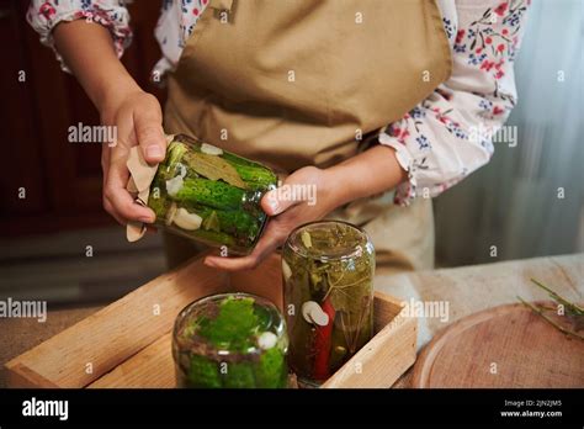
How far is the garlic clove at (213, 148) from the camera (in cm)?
74.9
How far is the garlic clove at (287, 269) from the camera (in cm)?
73.9
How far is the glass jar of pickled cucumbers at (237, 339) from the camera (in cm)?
59.6
